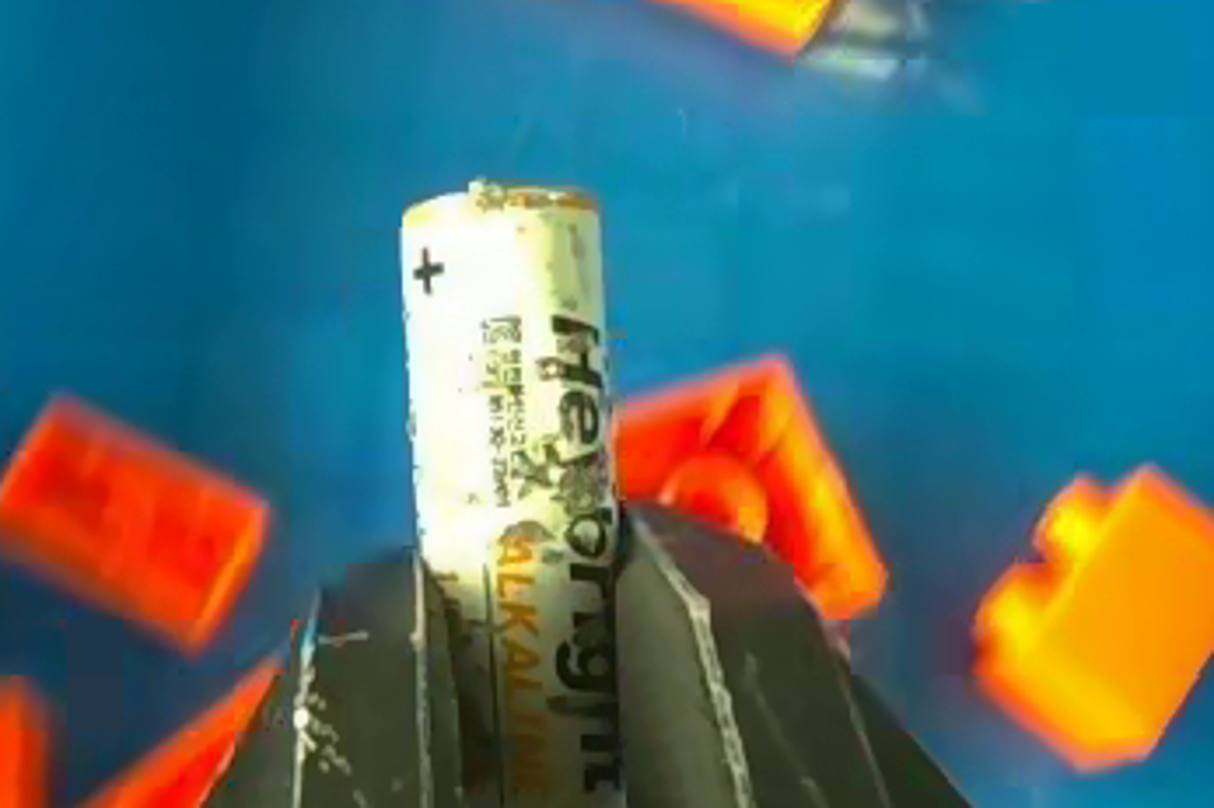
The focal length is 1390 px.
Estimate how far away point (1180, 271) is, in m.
0.19
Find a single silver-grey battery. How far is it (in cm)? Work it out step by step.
Location: (512, 473)
Opposite edges: (416, 545), (619, 535)
Apparent size = sqrt((619 - 416)^2 + (545 - 535)^2) = 203 px
True size ≈ 1.4 cm
Distance = focal length * true size / apparent size = 1390 * 1.4 / 203 = 9.6 cm
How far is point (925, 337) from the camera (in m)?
0.18
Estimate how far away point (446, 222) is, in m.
0.10
